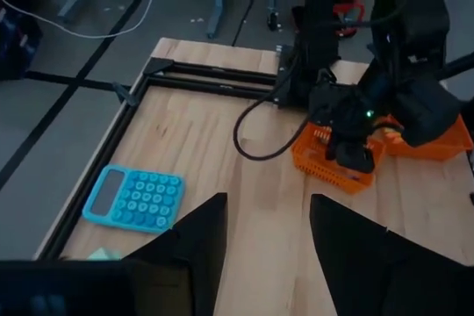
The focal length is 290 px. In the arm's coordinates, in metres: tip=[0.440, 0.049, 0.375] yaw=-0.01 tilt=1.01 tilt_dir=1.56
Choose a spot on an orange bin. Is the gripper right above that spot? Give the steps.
Orange bin: at (350, 180)
Spot straight below the gripper: below the picture
Gap right in the picture ~ 0.173 m
Gap up in the picture ~ 0.230 m
Picture right, in the arm's axes = (cos(yaw), sin(yaw)) = (cos(-0.01), sin(-0.01)) = (1.000, -0.010)
Picture up, in the arm's axes = (-sin(yaw), cos(yaw)) = (0.010, 1.000)
Move = gap right * picture right + gap up * picture up = 0.173 * (1.000, -0.010) + 0.230 * (0.010, 1.000) = (0.175, 0.228) m
Goal = tip + move = (0.440, 0.049) + (0.175, 0.228) = (0.615, 0.277) m
Length of the move = sqrt(0.175**2 + 0.228**2) = 0.287 m
Lined up (within 0.02 m)? 0.287 >= 0.02, so no
